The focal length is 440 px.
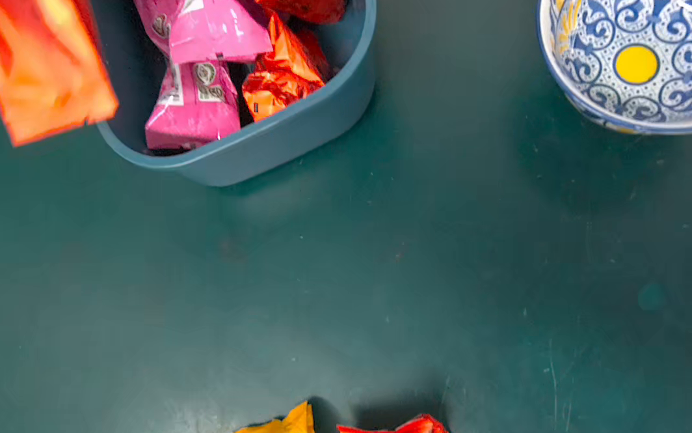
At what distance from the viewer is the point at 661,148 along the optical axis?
10.48 inches

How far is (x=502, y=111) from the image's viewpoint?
0.952 ft

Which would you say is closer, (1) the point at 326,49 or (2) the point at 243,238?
(2) the point at 243,238

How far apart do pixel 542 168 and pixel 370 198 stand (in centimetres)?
10.8

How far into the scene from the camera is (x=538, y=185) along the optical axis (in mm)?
272

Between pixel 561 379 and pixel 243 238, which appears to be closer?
pixel 561 379

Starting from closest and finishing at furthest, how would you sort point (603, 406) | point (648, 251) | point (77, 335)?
point (603, 406), point (648, 251), point (77, 335)

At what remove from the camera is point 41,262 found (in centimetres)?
31.5

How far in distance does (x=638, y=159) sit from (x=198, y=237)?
0.926 feet

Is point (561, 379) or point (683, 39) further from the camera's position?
point (683, 39)

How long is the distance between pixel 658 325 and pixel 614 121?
0.356 feet

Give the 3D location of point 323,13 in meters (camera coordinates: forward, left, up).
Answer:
(0.292, 0.013, 0.116)

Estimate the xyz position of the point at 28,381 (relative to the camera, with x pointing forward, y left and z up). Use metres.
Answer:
(0.290, 0.216, -0.105)

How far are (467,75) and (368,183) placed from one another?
94 millimetres

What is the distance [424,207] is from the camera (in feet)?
0.918

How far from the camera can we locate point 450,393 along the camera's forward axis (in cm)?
24.4

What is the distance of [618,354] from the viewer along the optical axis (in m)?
0.236

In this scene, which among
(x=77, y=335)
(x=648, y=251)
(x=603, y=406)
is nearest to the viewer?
(x=603, y=406)

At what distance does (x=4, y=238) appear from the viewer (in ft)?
1.069

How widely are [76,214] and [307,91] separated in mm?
192

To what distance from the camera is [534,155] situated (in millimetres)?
278

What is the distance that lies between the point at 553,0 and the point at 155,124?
234 mm

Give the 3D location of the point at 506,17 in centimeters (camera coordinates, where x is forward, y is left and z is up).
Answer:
(31.0, -10.8, 12.2)
